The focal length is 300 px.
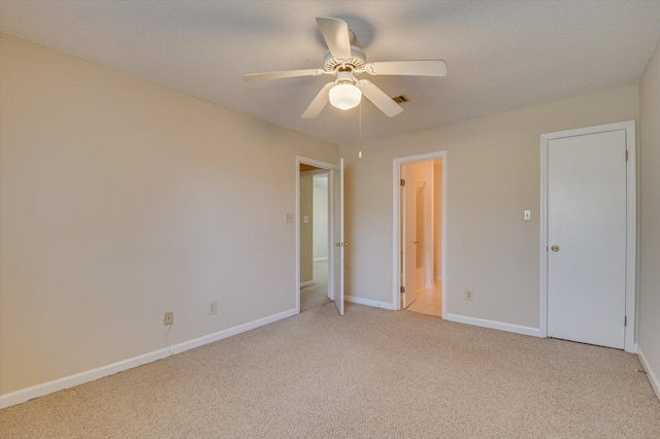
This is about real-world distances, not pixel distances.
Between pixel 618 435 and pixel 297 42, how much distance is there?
294 centimetres

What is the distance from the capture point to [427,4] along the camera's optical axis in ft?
5.31

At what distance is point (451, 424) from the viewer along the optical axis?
1734mm

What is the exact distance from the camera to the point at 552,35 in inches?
74.0

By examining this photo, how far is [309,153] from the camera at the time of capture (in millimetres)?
4035

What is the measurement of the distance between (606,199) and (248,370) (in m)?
3.43

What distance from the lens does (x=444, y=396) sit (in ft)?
6.57

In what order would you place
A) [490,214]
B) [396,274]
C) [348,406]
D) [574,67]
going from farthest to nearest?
[396,274] → [490,214] → [574,67] → [348,406]

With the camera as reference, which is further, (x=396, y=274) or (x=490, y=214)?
(x=396, y=274)

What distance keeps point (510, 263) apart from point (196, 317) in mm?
3222

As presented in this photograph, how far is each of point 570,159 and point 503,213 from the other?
2.49 ft

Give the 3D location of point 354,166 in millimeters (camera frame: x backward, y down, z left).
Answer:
(-4426, -782, -357)

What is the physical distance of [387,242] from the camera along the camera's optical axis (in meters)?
4.08

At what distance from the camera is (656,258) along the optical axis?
2096 mm

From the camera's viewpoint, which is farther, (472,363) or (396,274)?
(396,274)

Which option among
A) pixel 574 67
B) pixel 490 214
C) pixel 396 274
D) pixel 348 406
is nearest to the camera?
pixel 348 406

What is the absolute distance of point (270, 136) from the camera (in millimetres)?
3516

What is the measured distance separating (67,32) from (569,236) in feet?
14.0

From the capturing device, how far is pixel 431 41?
1.94 metres

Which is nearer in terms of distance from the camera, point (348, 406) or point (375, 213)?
point (348, 406)

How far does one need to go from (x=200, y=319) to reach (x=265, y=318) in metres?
0.78

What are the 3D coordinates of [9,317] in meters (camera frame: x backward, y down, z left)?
(-1.92, 0.63, 2.04)

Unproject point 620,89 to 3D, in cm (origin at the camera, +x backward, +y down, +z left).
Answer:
(-263, -114, -254)
